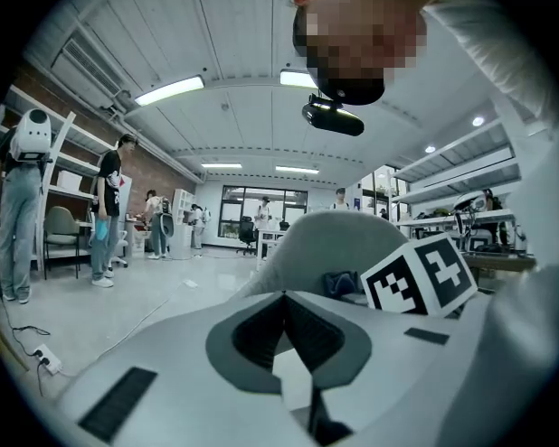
Give an estimate of the distance between point [299, 118] and point [253, 233]. Use feet. Round it.
11 feet
What's the z-distance of point [284, 102] from the camera, in feet? Round it.
6 feet
Which has more distance from the camera: point [198, 170] or point [397, 155]?
point [198, 170]
Work out how far point [218, 279] is from the camera's viewpoint. Use feet. Round it.
6 feet
Compute the norm of the vector from point [284, 102] to point [218, 279]. Use feet. Round it.
10 feet
Depth of point [386, 228] from the viewer, in feet? Round it.
1 foot
Estimate the distance from the camera to point [299, 118]. Use feet. Round it.
7 feet
